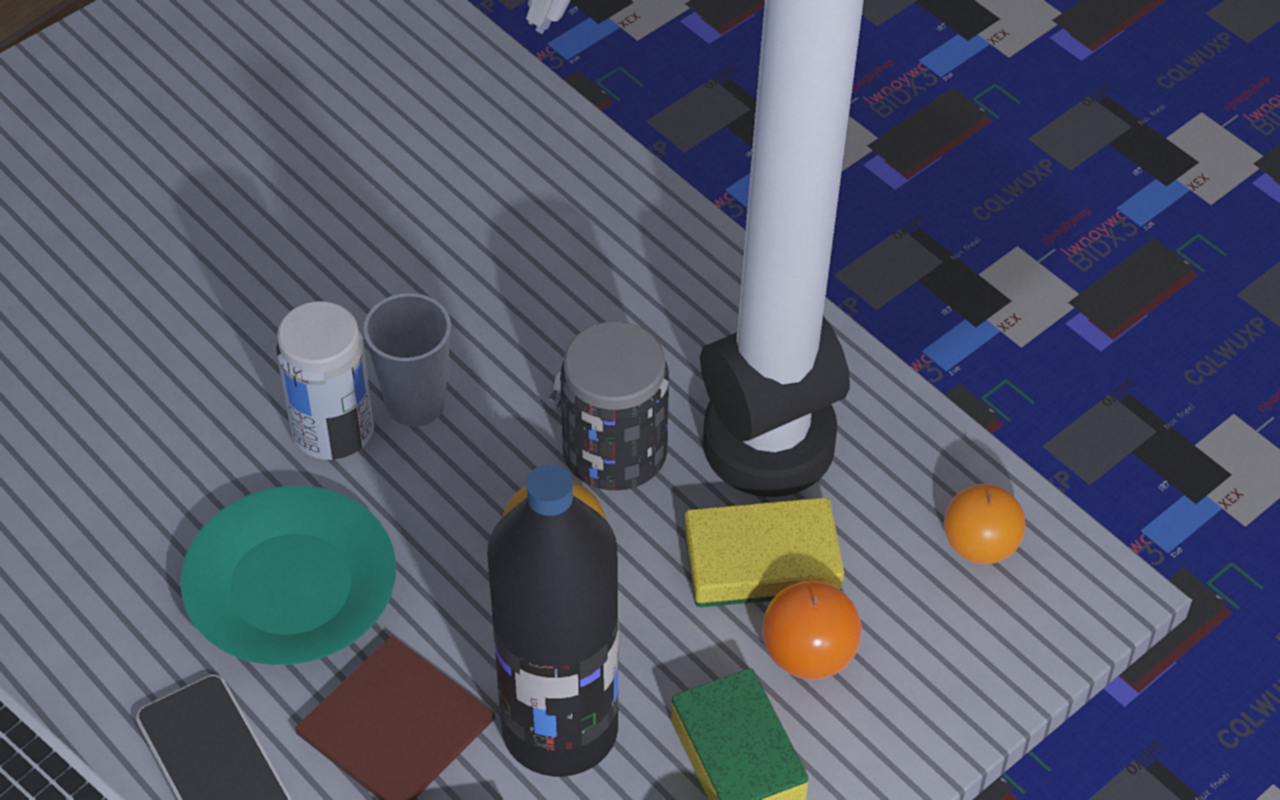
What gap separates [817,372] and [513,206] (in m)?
0.391

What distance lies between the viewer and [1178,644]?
286.8 centimetres

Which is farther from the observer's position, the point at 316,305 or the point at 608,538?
the point at 316,305

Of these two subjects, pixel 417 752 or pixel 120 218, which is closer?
pixel 417 752

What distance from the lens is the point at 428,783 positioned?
1.825 meters

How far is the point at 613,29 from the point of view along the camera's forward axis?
347.8 cm

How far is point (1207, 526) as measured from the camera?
116.87 inches

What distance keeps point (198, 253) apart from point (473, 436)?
31.3 centimetres

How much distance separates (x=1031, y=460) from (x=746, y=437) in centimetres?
117.3

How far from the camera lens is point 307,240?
7.053ft

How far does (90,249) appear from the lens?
2.143 metres

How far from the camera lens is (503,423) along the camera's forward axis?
2.030 meters

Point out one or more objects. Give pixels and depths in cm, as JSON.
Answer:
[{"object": "jar", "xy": [614, 406], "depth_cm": 190.0}, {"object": "bottle", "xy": [555, 627], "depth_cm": 166.9}]

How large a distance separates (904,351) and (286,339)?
53.36 inches

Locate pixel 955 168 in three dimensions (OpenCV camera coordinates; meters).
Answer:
(0.421, -0.309, 3.320)

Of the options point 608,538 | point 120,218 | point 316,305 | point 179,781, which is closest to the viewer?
point 608,538

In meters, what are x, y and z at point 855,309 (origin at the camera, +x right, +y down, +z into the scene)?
(0.275, -0.115, 3.171)

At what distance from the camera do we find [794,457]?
196.7 cm
